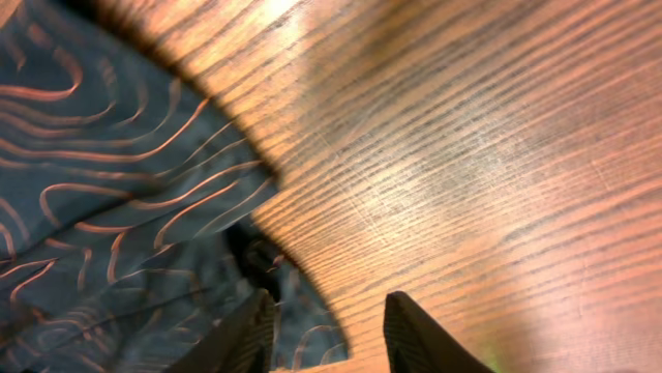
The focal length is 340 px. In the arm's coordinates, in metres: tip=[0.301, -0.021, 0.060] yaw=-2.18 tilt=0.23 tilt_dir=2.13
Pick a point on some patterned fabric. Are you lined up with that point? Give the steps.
Patterned fabric: pixel (134, 174)
Where the gripper would land: (343, 171)
Gap right in the image ≈ -0.101 m
Gap up in the image ≈ -0.009 m
Image right, in the arm's axes = (cos(yaw), sin(yaw)) = (cos(-2.18), sin(-2.18)) = (-0.572, -0.820)
Image up, in the arm's axes = (-sin(yaw), cos(yaw)) = (0.820, -0.572)
Move = gap right × image right + gap up × image up = -0.101 × (-0.572, -0.820) + (-0.009) × (0.820, -0.572) = (0.050, 0.088) m
New position = tip + move = (0.301, -0.021) + (0.050, 0.088) = (0.351, 0.067) m
Length of the move = √(0.050² + 0.088²) = 0.101 m
Lined up (within 0.02 m)? 0.101 ≥ 0.02, so no
